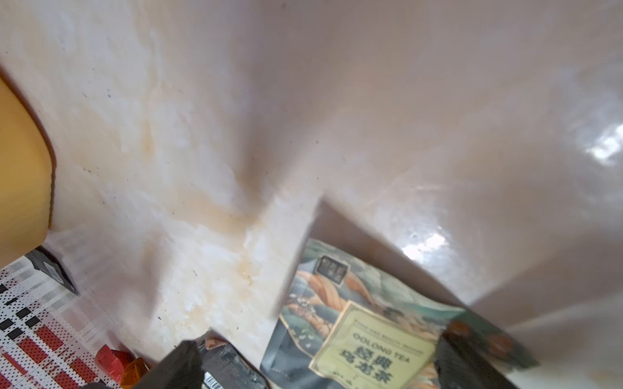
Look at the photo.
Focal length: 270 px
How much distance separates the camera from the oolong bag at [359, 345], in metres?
Relative to the camera, the oolong bag at [359, 345] sits at a depth of 0.108 m.
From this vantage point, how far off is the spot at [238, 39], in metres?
In this image, the depth of the spot at [238, 39] is roughly 0.082 m.
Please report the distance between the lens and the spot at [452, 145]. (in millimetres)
The spot at [452, 145] is at a depth of 66 mm.
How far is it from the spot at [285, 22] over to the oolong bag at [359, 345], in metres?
In the real scene, the spot at [285, 22] and the oolong bag at [359, 345] are separated by 0.110 m, point to point.
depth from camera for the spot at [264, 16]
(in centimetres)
Relative to the camera, the spot at [264, 16] sits at a depth of 7.5 cm.
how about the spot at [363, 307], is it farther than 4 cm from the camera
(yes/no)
Yes
